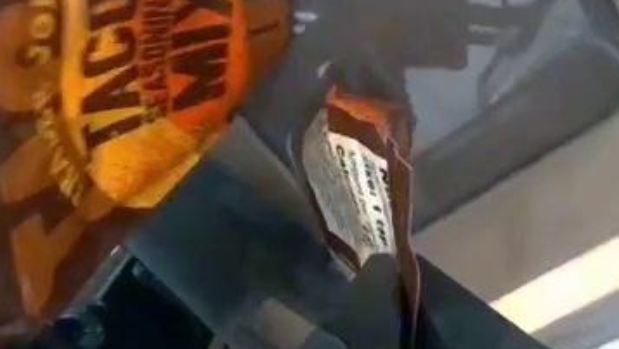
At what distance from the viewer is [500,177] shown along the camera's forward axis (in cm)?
20.1

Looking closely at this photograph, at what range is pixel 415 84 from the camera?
19.1 cm

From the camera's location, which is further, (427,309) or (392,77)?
(392,77)

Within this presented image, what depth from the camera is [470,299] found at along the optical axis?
8.1cm

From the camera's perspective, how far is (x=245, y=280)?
206mm

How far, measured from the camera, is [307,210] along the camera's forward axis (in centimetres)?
21.6

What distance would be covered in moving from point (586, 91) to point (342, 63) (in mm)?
83

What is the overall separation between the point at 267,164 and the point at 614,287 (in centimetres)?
14.4

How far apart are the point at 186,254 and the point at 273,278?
6.0 centimetres

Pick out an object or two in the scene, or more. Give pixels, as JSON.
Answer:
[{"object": "orange-brown packet", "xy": [359, 191]}]

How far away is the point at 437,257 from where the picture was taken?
219mm

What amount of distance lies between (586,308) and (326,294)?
0.105m

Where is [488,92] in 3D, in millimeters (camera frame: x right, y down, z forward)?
(61, -28, 189)

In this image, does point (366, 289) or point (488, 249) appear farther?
point (488, 249)

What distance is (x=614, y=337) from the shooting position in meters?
0.223

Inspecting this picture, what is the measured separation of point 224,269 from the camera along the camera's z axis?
0.177 meters

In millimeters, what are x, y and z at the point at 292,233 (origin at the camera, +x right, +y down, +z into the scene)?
(-6, 23, 219)

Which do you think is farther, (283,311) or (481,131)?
(283,311)
